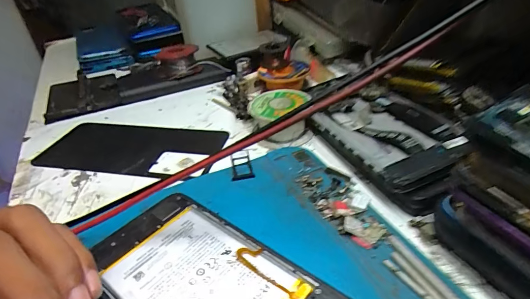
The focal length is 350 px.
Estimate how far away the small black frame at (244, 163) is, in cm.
26.5
